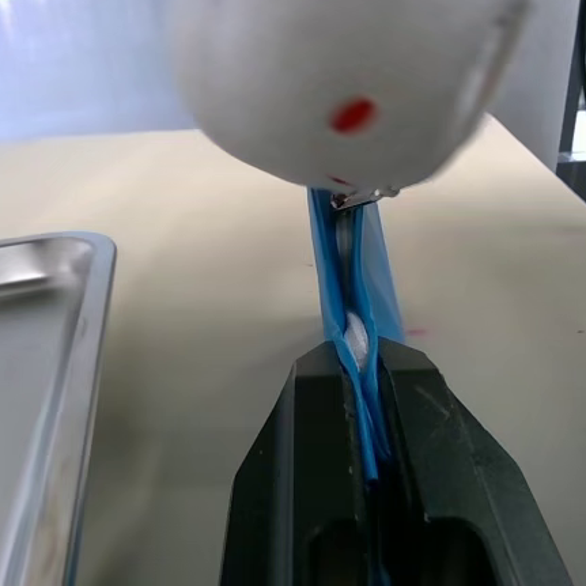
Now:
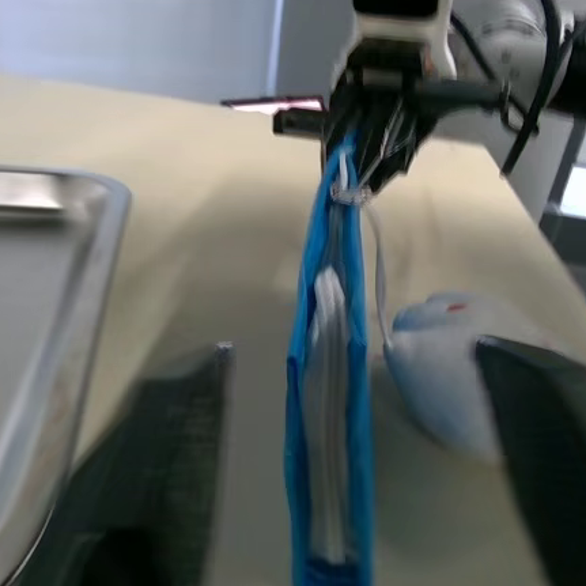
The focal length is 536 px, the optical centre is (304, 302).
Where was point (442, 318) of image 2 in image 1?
moved
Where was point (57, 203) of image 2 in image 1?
[41, 272]
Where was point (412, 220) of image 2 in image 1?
[427, 207]
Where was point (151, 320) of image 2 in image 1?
[157, 388]
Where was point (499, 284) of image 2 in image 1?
[543, 260]
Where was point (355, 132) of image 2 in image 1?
moved
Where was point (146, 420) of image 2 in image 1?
on the gripper
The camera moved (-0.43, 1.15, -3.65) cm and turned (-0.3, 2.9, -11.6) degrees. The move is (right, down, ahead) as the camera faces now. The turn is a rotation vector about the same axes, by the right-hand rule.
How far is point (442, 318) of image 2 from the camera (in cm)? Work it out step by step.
In image 1: it moved, so can't triangulate
Estimated depth ≈ 19.2 cm
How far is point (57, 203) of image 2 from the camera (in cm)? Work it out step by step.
In image 1: (41, 272)
Lens distortion: small
With the camera's turn undone = (41, 272) rotated by (0.3, -2.9, 11.6) degrees = (19, 212)
Parallax in x = 19 - 57 = -38 px
Pixels from centre = 19 - 304 = -285 px
Depth = (focal length · move right - pixels from centre · move ahead) / parallax = (536 · (-0.43) - (-285) · (-3.65)) / (-38) = (-230.48 - 1040.25) / (-38) = -1270.73 / (-38) = 33.4 cm
